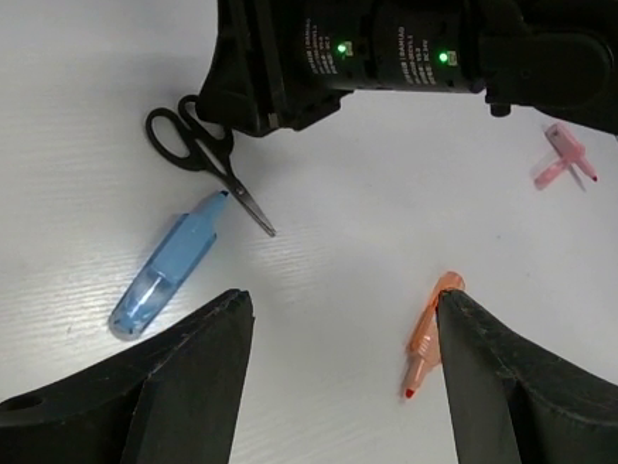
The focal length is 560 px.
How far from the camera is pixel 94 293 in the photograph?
0.324 m

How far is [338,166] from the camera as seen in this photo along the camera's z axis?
1.464 feet

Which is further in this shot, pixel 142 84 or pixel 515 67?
pixel 142 84

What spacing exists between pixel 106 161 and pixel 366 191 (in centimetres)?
19.5

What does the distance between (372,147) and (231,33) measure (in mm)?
181

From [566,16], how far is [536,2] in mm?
14

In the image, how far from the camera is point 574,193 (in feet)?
1.922

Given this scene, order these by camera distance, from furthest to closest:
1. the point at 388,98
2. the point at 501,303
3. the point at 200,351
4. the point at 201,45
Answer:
the point at 388,98, the point at 501,303, the point at 201,45, the point at 200,351

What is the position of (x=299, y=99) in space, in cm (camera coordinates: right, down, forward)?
(-0.5, -7.7, 32.8)

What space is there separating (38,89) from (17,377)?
17.7 centimetres

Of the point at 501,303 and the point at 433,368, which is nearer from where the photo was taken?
the point at 433,368

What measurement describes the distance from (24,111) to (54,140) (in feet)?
0.080

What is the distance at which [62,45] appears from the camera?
0.380 m

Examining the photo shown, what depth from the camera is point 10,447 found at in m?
0.054

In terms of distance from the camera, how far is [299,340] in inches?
14.51

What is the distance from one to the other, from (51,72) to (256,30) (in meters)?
0.146

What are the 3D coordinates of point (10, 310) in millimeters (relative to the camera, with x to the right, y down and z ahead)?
(-155, 41, 302)

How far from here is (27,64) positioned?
36.4cm

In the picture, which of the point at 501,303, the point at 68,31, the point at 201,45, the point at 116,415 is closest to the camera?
the point at 116,415

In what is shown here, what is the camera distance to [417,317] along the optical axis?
1.378 ft

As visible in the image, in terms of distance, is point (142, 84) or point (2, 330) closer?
point (2, 330)

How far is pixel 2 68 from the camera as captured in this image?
35.6 cm

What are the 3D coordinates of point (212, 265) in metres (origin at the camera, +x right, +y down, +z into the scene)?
(-0.061, 0.021, 0.363)
